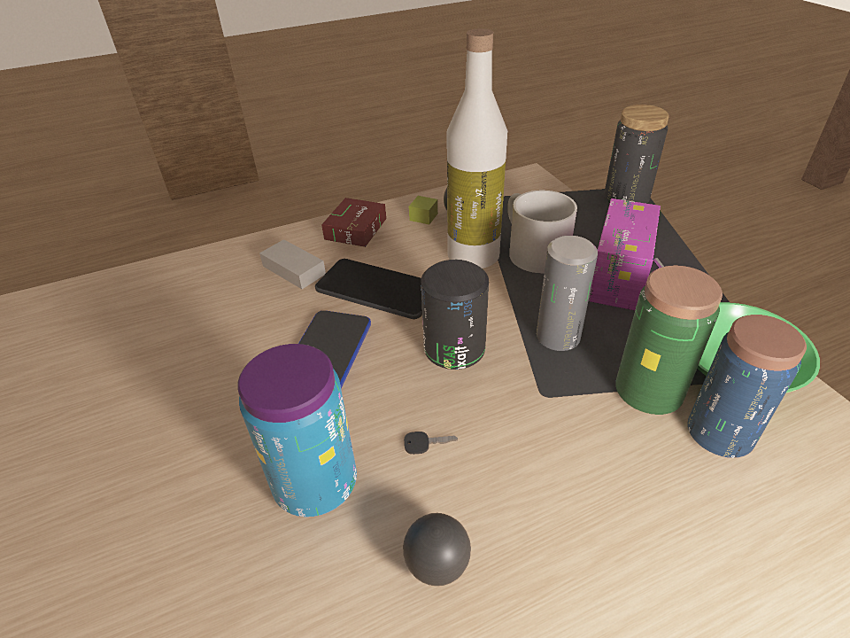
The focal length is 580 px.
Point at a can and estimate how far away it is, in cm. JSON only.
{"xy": [454, 313], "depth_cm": 61.0}
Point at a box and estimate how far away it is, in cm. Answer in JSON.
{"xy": [354, 221], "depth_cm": 86.9}
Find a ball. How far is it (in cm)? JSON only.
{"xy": [436, 549], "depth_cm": 45.4}
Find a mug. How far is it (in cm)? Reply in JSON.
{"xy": [537, 232], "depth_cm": 76.3}
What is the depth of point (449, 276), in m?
0.627
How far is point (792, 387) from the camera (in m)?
0.602
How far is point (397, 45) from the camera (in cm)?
413.7
